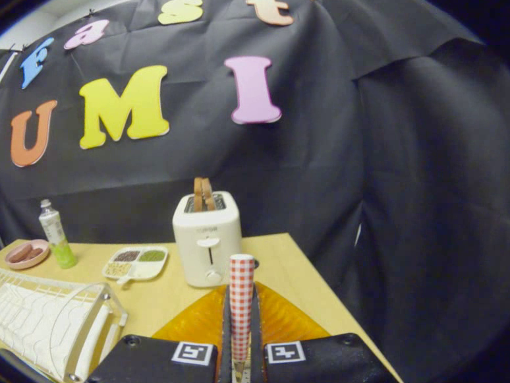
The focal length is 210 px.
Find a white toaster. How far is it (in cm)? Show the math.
Location: (208, 231)
Edge pixels: (176, 243), (240, 235)
Span in pixels = sqrt((240 - 176)**2 + (243 - 235)**2) = 64 px
True span ~ 11.6 cm
Distance = focal length * true span / span in pixels = 210 * 11.6 / 64 = 38.1 cm
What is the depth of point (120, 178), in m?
0.604
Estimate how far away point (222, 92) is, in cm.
57.3
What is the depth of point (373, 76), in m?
0.493
